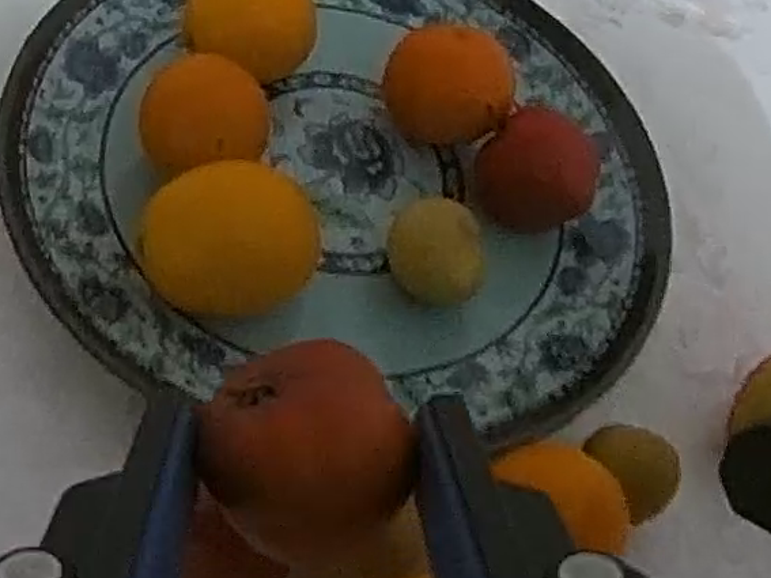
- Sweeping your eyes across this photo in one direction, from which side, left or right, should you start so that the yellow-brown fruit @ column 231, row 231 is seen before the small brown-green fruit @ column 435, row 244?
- left
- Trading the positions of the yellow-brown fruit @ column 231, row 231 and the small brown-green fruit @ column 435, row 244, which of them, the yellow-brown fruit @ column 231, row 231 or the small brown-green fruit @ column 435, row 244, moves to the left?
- the small brown-green fruit
